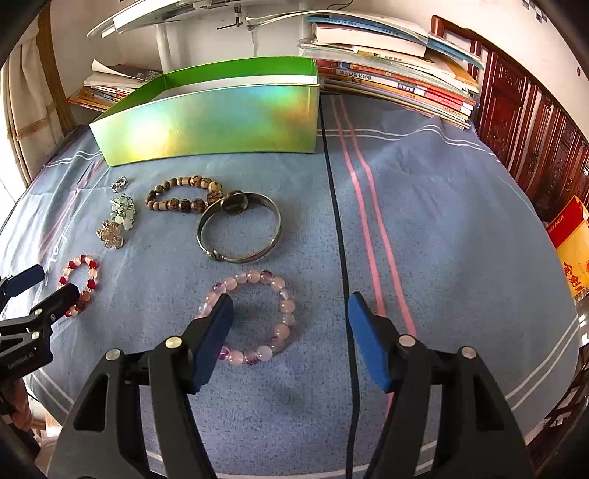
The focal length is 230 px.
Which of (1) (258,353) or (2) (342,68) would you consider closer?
(1) (258,353)

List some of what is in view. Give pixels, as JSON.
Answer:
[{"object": "black cable", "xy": [339, 221]}, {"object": "pale pink bead bracelet", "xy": [254, 275]}]

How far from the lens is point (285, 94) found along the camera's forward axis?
0.540ft

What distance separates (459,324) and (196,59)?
0.73 m

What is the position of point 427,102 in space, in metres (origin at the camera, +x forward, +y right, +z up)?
(0.288, 0.237, 0.238)

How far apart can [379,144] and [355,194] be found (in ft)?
0.34

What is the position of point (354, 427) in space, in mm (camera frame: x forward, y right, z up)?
(82, 32, -95)

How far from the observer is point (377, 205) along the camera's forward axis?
0.17 metres

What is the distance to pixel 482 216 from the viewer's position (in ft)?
0.55

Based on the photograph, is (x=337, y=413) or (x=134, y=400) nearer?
(x=134, y=400)

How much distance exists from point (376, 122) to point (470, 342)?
0.28m

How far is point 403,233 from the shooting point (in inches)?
6.11

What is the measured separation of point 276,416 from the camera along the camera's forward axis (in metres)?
0.09

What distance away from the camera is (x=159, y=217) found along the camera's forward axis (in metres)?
0.17

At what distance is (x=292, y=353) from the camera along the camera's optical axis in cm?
10.8

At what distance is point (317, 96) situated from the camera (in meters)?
0.17

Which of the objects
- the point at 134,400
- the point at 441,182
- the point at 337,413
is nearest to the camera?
the point at 134,400

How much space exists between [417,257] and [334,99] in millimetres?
284
